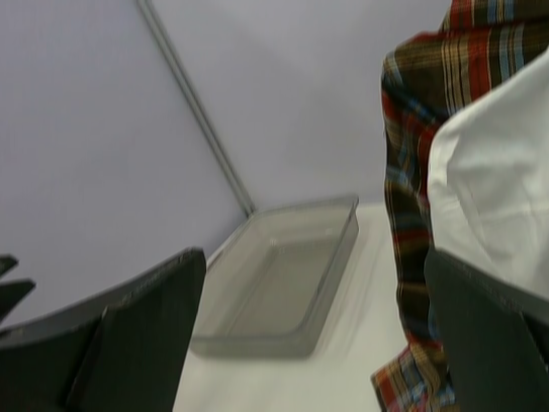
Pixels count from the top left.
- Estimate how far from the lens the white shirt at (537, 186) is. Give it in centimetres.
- 31.0 centimeters.
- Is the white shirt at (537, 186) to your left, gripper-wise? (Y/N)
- N.
